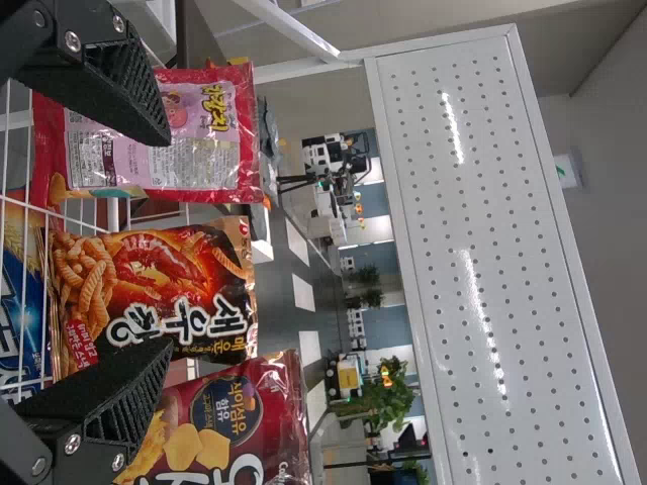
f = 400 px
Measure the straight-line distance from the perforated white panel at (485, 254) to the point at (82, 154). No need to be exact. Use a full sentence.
Taking depth into account, the perforated white panel at (485, 254) and the point at (82, 154) are 42 centimetres apart.
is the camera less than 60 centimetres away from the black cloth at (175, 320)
The camera can't see the black cloth from here.
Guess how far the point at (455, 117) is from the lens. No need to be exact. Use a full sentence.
The point at (455, 117) sits 47 centimetres from the camera.
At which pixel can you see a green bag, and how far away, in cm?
I don't see the green bag anywhere in the frame.
